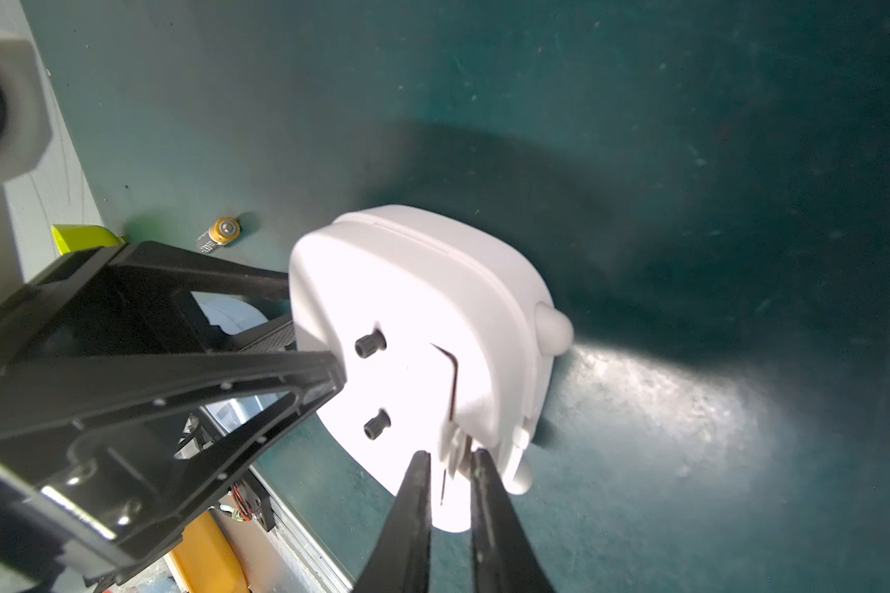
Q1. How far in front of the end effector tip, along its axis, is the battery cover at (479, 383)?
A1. About 1 cm.

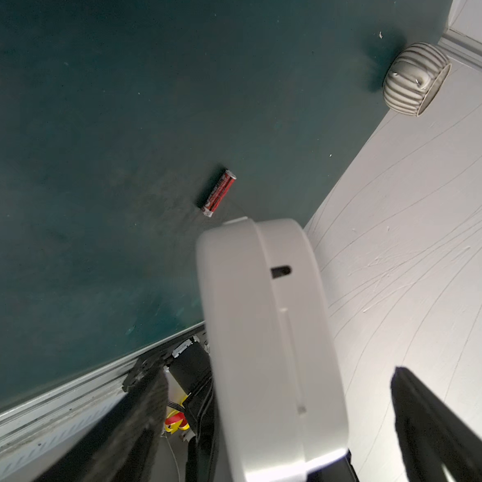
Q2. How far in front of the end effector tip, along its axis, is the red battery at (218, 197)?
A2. About 20 cm.

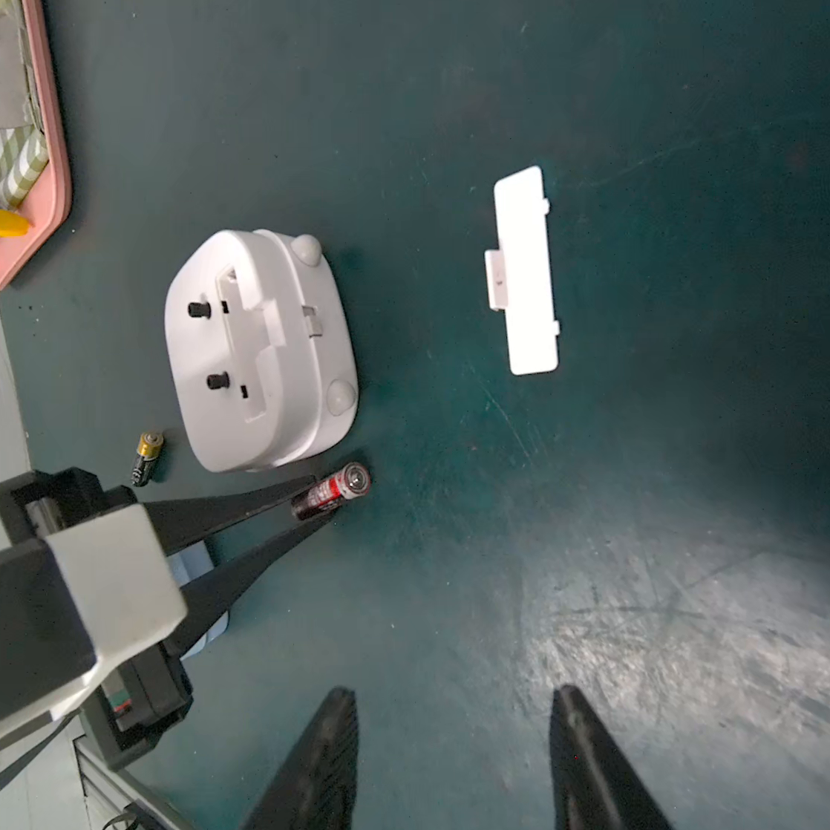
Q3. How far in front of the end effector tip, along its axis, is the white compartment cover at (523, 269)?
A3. About 10 cm.

